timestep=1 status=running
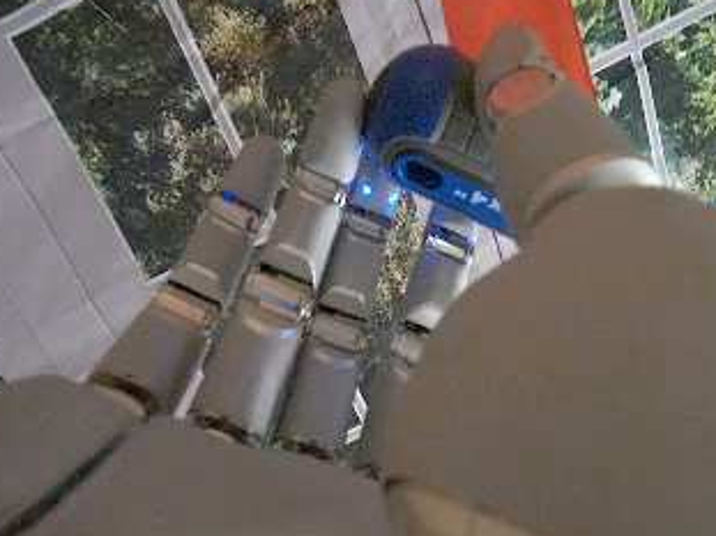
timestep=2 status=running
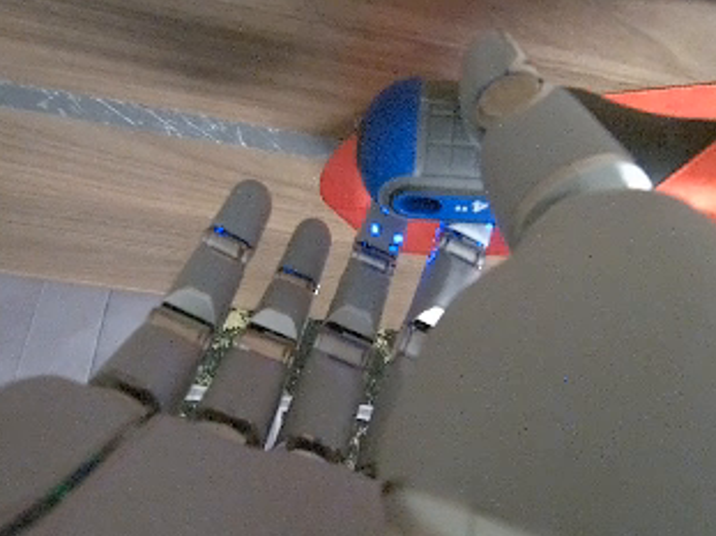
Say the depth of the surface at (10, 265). About 455 mm from the camera.
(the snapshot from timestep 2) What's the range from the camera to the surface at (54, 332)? About 467 mm.
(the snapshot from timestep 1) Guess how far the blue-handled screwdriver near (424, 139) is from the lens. I'd estimate 125 mm.
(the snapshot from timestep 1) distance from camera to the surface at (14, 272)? Somewhere near 438 mm.
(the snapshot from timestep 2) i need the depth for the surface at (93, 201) Maybe 338 mm.
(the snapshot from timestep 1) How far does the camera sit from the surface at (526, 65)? That's 107 mm.
